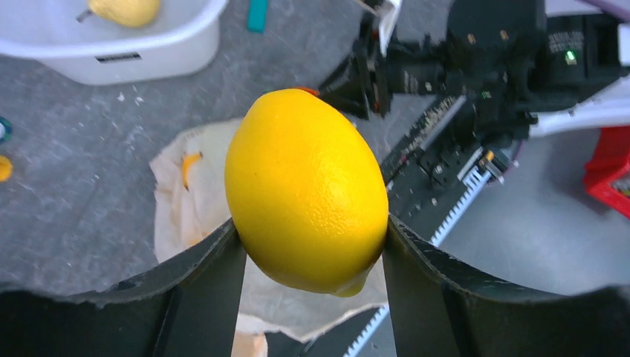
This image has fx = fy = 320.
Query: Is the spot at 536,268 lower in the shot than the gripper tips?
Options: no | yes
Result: yes
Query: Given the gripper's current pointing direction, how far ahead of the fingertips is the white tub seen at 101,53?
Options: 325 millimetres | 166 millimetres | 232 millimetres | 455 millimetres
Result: 232 millimetres
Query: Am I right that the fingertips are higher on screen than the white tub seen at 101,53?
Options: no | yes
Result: no
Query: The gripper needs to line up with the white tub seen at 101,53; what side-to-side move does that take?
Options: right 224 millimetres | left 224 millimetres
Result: left 224 millimetres
